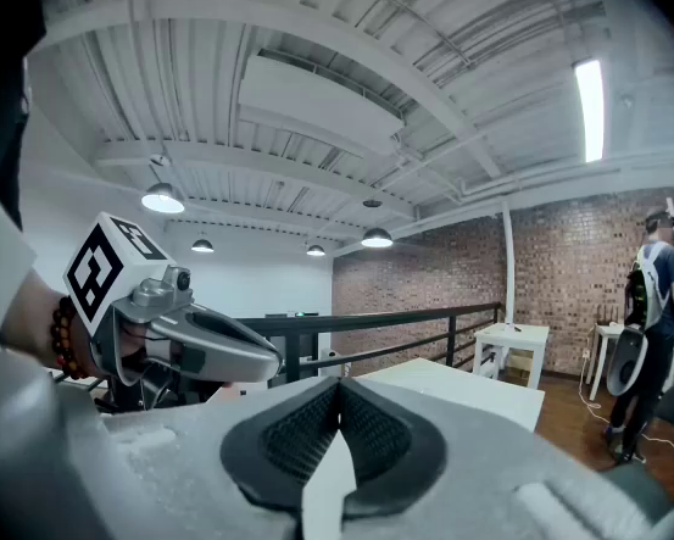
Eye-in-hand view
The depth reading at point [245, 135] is 6.3 feet.
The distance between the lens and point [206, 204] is 10.9 feet.
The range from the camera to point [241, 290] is 16.1 feet.
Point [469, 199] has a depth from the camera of 7.8 feet.
